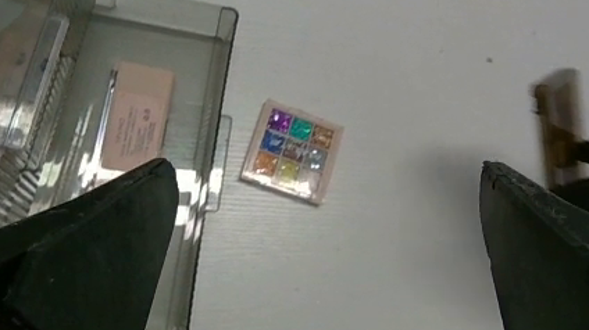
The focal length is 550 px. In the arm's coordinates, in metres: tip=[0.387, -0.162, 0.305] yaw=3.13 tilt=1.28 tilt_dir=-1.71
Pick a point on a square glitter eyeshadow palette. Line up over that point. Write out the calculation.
Square glitter eyeshadow palette: at (292, 151)
Spot straight below the gripper: (188, 266)
Error right in the picture: about 0.074 m
Error up in the picture: about 0.095 m
Picture right, in the arm's axes = (cos(yaw), sin(yaw)) = (cos(3.13), sin(3.13)) = (-1.000, 0.012)
Picture up, in the arm's axes = (-sin(yaw), cos(yaw)) = (-0.012, -1.000)
Move = error right * picture right + error up * picture up = 0.074 * (-1.000, 0.012) + 0.095 * (-0.012, -1.000) = (-0.075, -0.094) m
Target = tip + move = (0.387, -0.162) + (-0.075, -0.094) = (0.312, -0.256) m
Length of the move = sqrt((-0.075)^2 + (-0.094)^2) = 0.120 m
Lined up to begin with (within 0.02 m)? 0.120 >= 0.02, so no
